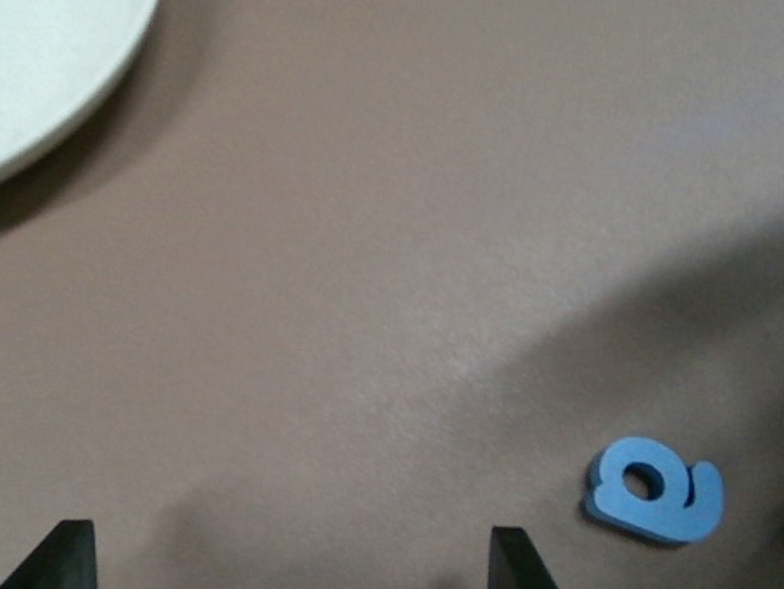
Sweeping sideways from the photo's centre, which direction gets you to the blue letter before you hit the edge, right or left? right
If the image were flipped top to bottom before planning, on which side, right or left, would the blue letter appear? right
